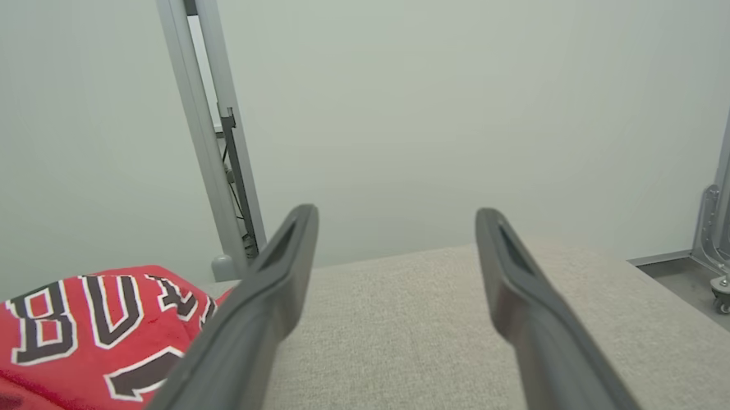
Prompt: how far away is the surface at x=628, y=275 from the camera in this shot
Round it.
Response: 36 centimeters

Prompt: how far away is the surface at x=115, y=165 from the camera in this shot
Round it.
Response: 70 centimeters

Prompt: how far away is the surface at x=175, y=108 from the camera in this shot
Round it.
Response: 68 centimeters

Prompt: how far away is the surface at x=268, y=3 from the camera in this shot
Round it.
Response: 65 centimeters

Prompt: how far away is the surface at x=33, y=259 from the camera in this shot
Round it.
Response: 72 centimeters

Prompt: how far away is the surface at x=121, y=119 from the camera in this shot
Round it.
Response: 68 centimeters

